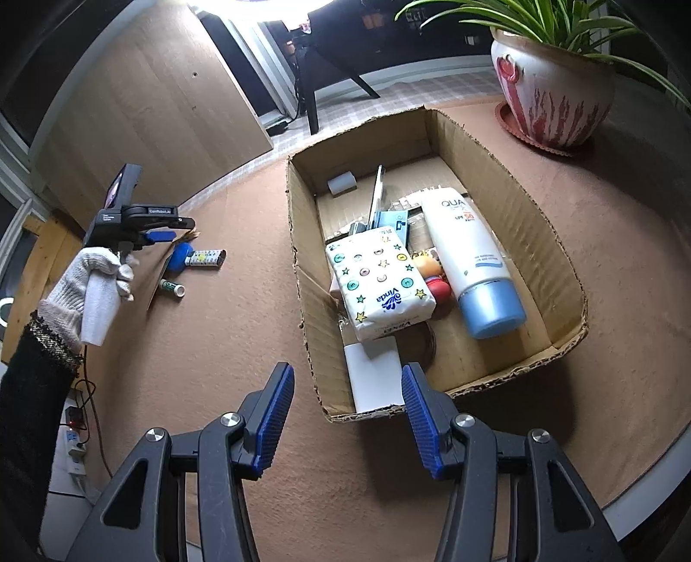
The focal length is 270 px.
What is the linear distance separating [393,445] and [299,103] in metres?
0.57

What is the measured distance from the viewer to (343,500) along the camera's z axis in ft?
0.54

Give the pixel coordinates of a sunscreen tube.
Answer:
[471,260]

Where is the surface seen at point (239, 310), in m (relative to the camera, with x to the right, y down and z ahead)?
(-0.118, 0.012, 0.276)

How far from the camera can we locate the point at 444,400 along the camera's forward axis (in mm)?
86

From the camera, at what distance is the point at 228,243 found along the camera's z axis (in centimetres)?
33.4

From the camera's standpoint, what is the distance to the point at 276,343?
0.24m

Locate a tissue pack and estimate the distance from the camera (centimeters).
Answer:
(378, 281), 17.3 centimeters

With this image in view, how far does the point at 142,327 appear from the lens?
0.34m

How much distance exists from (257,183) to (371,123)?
21.3 cm

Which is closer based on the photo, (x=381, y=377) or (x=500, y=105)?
(x=381, y=377)

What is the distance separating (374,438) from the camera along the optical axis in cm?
18.0

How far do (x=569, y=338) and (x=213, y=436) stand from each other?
197 millimetres

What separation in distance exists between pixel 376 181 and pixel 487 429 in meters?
0.24

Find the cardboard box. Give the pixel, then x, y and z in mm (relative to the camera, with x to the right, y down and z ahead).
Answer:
[557,242], at (135, -36, 129)

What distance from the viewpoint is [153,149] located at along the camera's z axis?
35.2 cm

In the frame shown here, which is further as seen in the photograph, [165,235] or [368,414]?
[165,235]

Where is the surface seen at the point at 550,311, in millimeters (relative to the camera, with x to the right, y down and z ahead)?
(147, 9, 151)

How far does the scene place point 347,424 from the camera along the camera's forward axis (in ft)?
0.63

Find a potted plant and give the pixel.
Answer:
(557, 82)

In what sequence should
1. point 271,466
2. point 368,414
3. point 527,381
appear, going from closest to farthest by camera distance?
point 368,414
point 527,381
point 271,466
